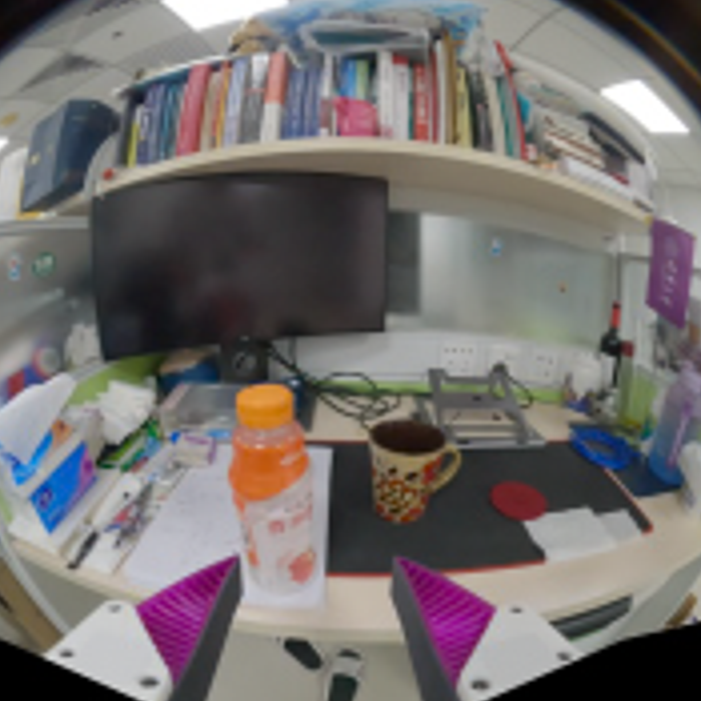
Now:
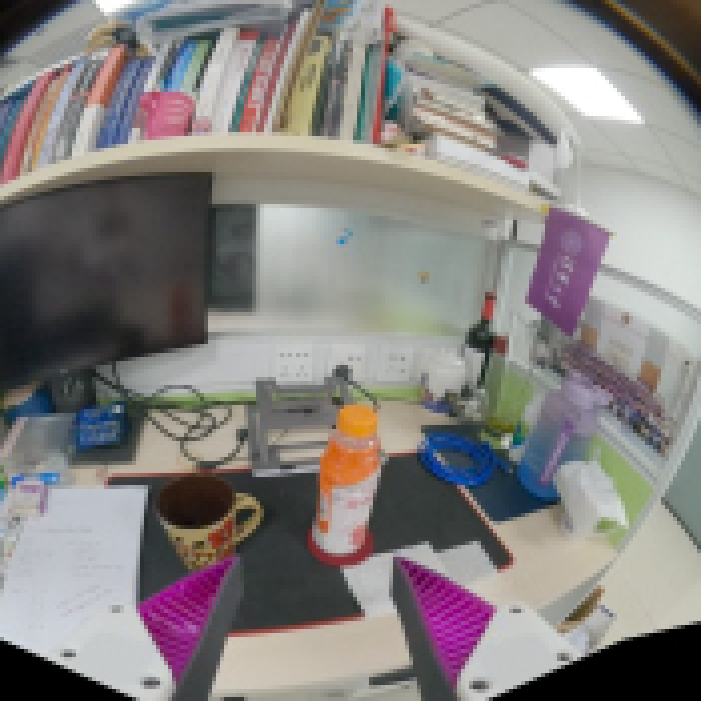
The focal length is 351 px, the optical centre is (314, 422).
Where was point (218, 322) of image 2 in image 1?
[391, 315]
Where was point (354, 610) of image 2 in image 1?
[539, 556]
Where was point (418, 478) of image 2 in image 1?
[573, 460]
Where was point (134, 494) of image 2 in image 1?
[318, 454]
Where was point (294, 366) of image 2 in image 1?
[458, 362]
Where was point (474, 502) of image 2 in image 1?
[619, 481]
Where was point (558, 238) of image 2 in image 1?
[662, 244]
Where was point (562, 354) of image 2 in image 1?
[676, 353]
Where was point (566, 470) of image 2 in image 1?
[688, 450]
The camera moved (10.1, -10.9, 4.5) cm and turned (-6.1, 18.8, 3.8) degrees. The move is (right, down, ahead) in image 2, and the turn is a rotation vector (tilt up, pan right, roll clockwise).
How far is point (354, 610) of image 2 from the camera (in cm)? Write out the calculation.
Match in image 1: (539, 556)
Lens distortion: too large to triangulate
Depth ≈ 35.1 cm
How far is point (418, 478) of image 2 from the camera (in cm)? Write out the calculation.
Match in image 1: (573, 460)
Lens distortion: too large to triangulate
Depth ≈ 56.3 cm
